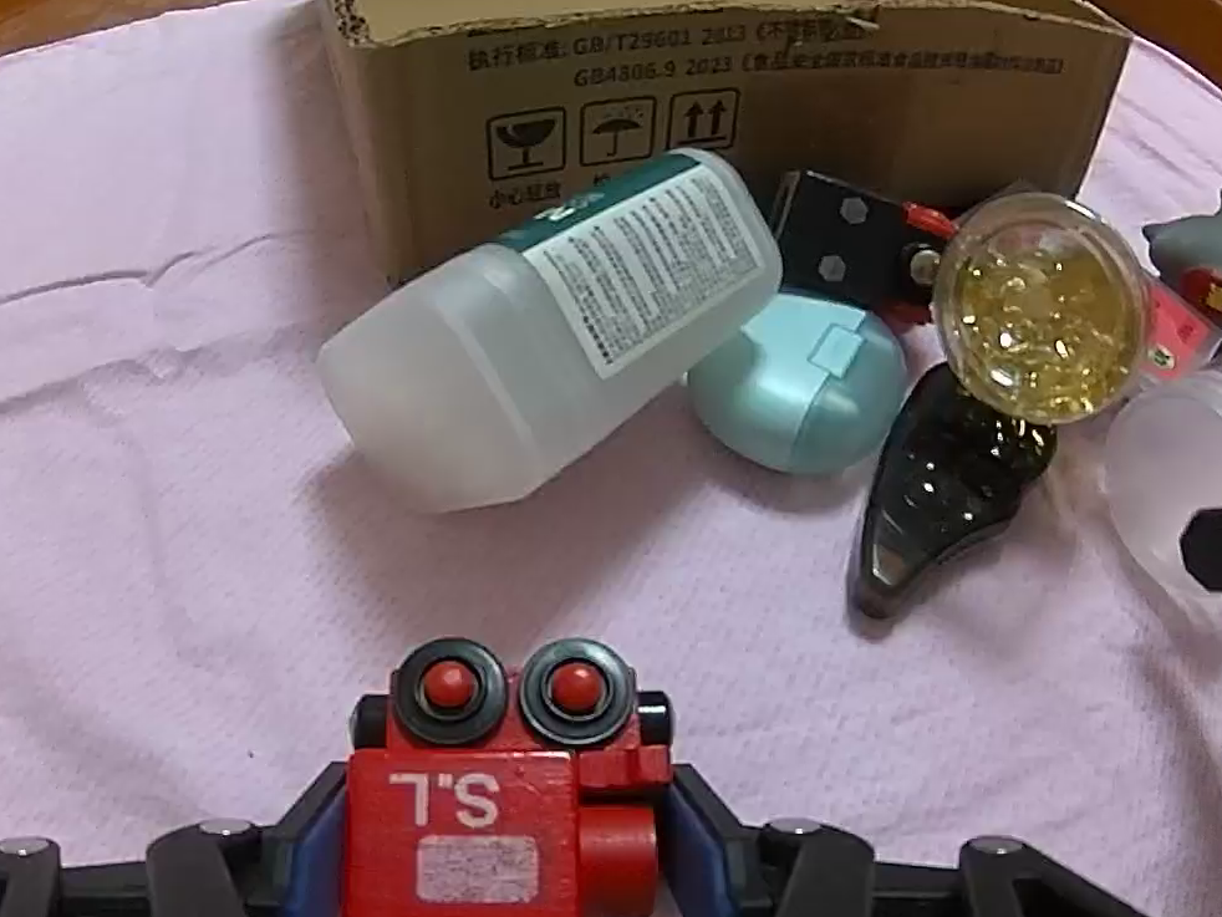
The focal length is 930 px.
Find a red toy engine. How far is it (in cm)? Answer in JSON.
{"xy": [499, 798], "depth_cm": 13.3}
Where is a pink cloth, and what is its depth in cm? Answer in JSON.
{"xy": [42, 545], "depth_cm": 19.6}
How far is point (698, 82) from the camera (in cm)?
20.8
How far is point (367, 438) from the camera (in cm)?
17.5
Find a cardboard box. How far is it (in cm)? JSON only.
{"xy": [651, 23], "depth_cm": 19.1}
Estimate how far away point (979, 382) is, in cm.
18.5
